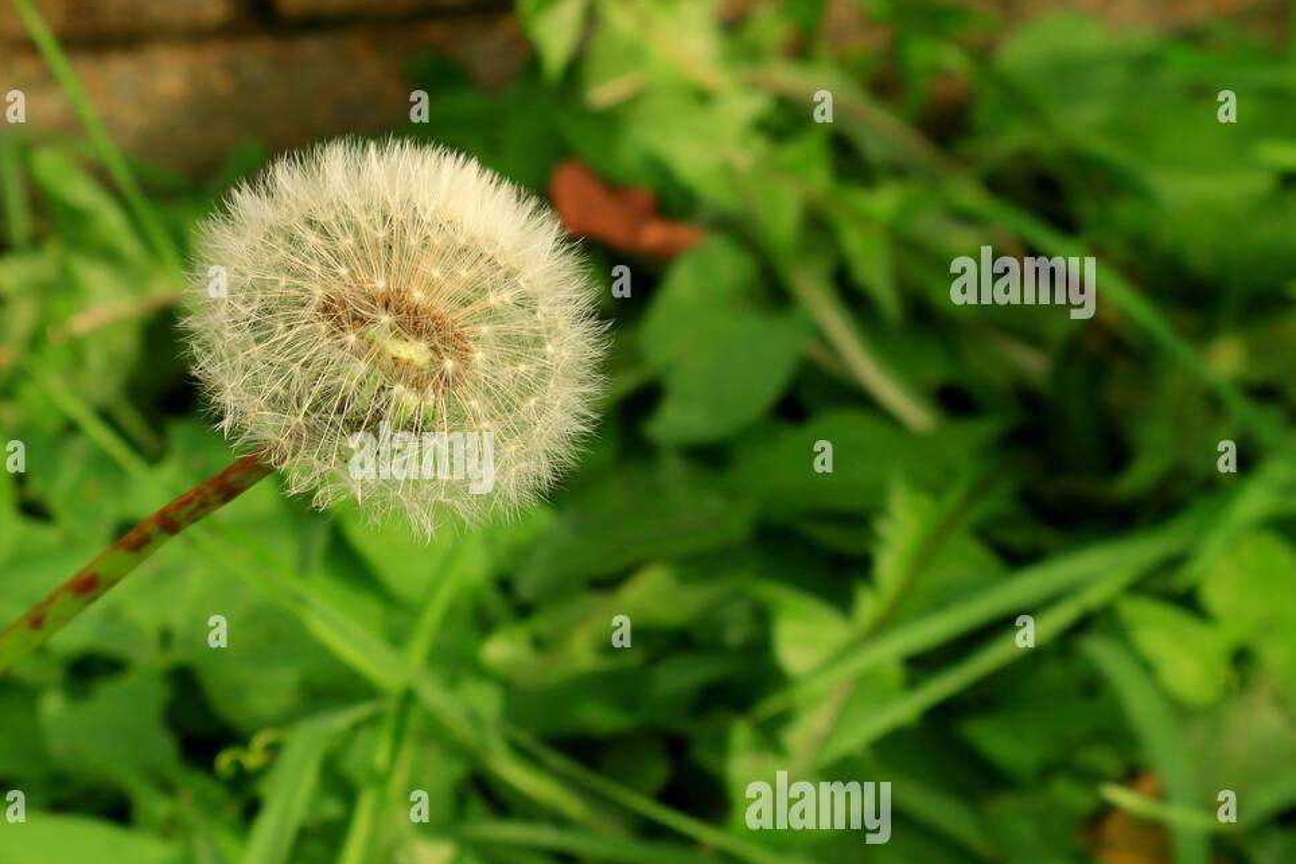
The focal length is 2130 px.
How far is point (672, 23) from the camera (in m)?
0.404
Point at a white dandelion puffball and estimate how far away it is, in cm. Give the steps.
Position in the image: (399, 333)
Endpoints: (203, 228), (584, 435)
Apparent size = √((584 − 203)² + (435 − 228)²) = 434 px
Physical size ≈ 4.5 cm
Depth = focal length × physical size ÷ apparent size = 2130 × 4.5 ÷ 434 = 22.1 cm
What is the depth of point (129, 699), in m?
0.335
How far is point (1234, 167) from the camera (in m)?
0.391
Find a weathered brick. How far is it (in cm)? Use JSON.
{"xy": [211, 90], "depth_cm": 44.9}
